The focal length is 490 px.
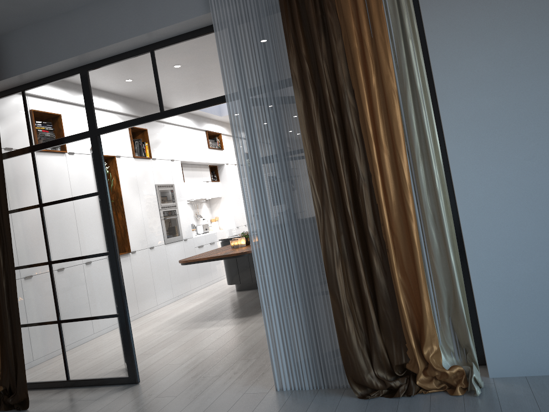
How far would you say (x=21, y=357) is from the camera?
391cm

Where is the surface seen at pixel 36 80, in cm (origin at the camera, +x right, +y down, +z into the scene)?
(-210, -110, 428)

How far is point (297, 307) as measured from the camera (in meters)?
3.34

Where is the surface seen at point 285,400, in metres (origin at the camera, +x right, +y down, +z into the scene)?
(0.07, 1.26, 3.23)

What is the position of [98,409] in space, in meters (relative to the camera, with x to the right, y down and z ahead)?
(-1.29, 1.50, 3.66)

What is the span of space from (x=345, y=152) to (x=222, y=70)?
3.53 feet

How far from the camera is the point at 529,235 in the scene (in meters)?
2.91

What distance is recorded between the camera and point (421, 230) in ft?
10.0

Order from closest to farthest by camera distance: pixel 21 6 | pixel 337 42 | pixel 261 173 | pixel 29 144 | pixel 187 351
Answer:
pixel 337 42, pixel 261 173, pixel 21 6, pixel 29 144, pixel 187 351

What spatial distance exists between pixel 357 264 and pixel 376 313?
0.35 metres

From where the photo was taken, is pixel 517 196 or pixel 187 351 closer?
pixel 517 196

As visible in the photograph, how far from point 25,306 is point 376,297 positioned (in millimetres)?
3216

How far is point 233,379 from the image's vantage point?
3.80m

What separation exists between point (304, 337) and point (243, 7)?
231cm

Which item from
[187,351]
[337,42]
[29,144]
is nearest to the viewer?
[337,42]

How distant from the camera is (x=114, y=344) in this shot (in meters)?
4.16

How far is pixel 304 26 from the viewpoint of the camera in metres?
3.18

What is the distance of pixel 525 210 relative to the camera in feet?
9.56

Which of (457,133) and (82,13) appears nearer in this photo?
(457,133)

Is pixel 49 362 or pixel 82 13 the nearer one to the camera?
pixel 82 13

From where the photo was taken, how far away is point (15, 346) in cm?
404

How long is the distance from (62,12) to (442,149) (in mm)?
3120

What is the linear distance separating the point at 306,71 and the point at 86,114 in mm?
2069
